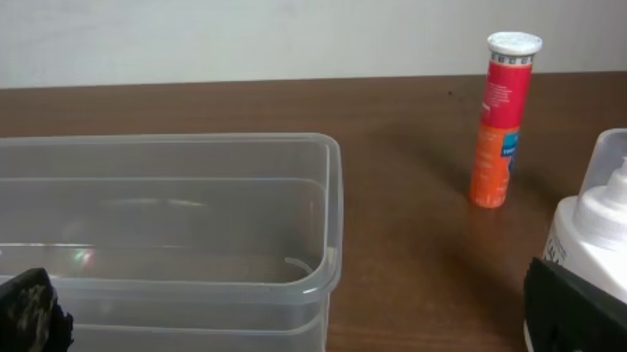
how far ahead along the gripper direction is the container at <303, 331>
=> 8.0 centimetres
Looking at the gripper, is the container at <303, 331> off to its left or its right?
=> Right
